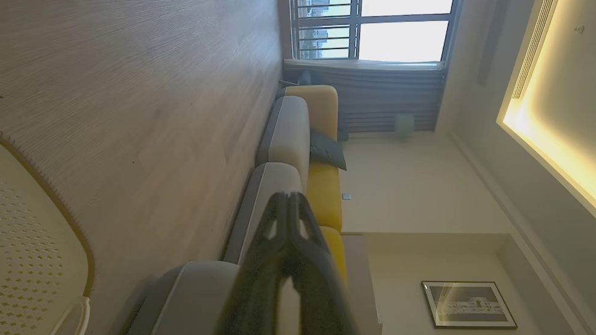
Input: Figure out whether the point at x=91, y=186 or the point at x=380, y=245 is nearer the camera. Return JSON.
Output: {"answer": "point at x=91, y=186"}
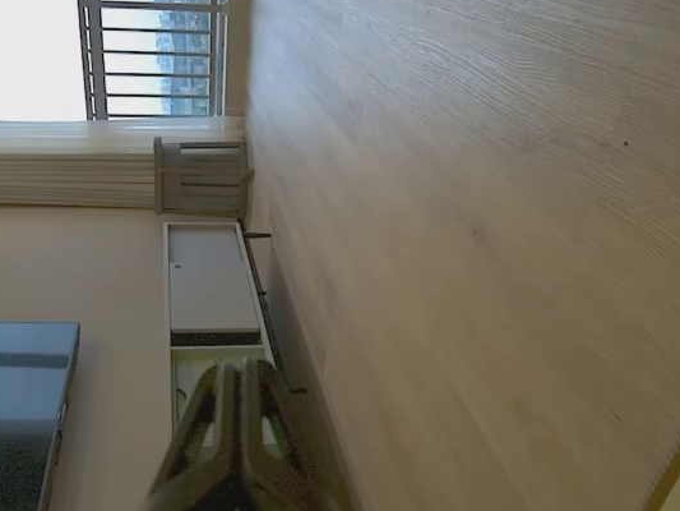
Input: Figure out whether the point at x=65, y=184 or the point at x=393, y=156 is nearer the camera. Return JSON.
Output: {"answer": "point at x=393, y=156"}
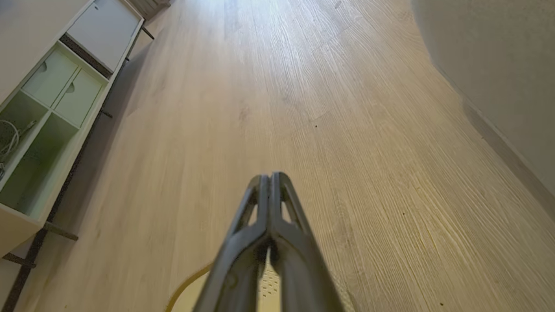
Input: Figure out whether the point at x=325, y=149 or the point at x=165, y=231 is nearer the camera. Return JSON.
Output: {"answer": "point at x=325, y=149"}
